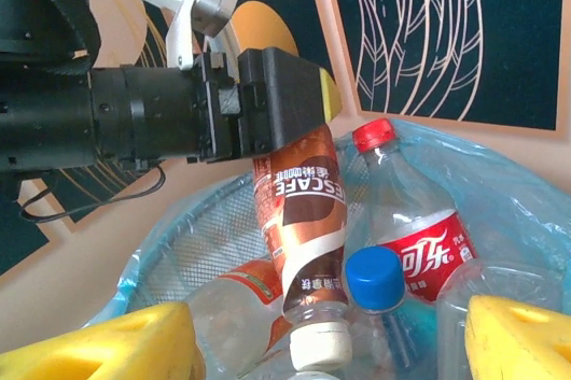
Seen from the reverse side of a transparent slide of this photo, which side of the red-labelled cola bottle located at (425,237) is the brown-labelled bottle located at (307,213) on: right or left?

right

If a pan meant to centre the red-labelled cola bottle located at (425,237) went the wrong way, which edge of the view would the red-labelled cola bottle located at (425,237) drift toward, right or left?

right

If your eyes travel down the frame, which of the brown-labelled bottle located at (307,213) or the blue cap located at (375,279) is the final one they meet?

the blue cap

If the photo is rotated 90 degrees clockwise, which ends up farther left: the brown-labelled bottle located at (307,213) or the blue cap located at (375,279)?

the blue cap

